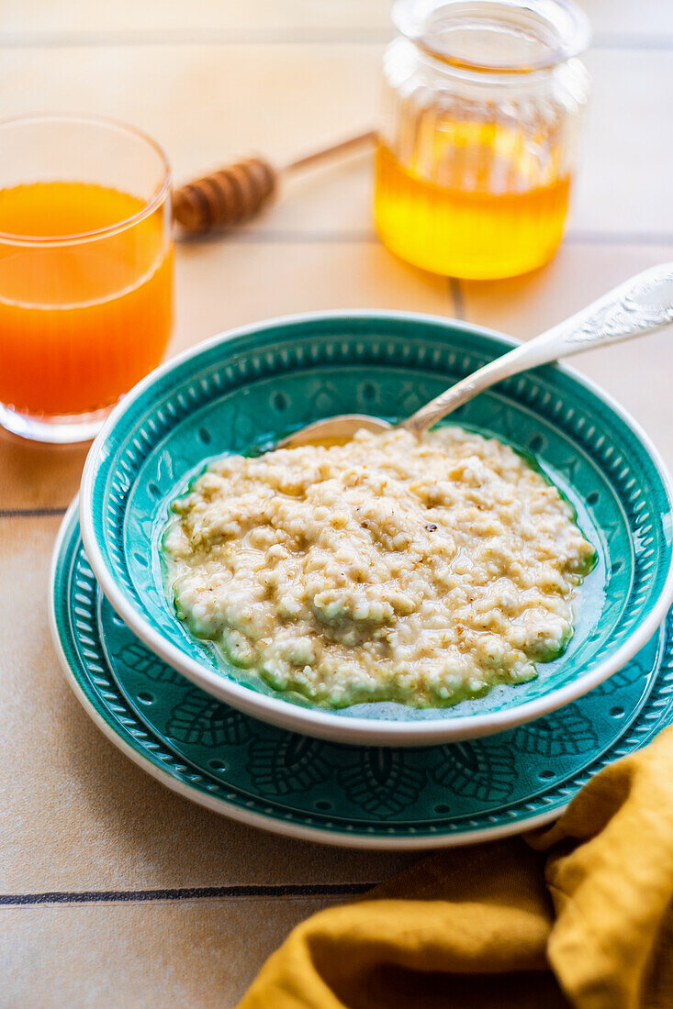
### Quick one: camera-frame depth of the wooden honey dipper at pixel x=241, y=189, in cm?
The depth is 61.7 centimeters.

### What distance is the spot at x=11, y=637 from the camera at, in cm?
The spot at x=11, y=637 sits about 47.9 centimeters away.

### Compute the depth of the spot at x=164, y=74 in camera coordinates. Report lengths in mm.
Around 698 millimeters.

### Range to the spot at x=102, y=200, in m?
About 0.535 meters from the camera.

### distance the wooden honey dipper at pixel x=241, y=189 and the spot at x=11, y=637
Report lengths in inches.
About 8.8 inches, straight-line.

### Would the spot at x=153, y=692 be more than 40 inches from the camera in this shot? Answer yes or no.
no

